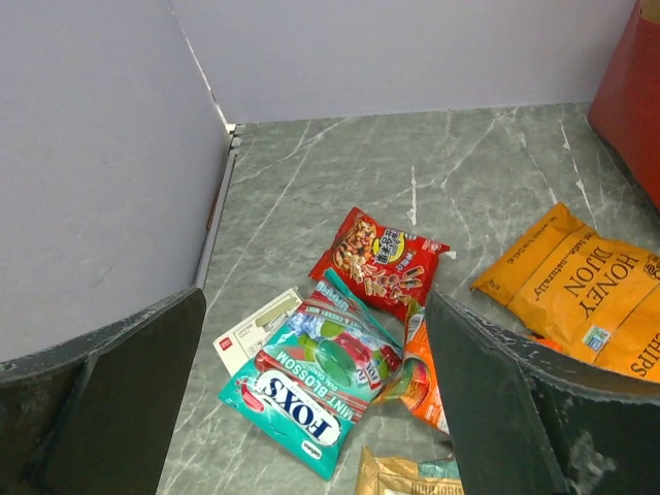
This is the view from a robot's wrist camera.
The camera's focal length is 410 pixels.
> Which is closer to the gripper's fingertips, the red pack at [388, 265] or the teal-white pack at [312, 381]?
the teal-white pack
> Is the orange chip bag at [583, 289] to the gripper's left or to its right?
right
> By how much should the gripper move forward to bring its tips level with the orange pack at [414, 384]?
70 millimeters
> Find the distance between the orange chip bag at [583, 289] and the camera.
425 millimeters
> left or right for the orange pack at [414, 384]
right
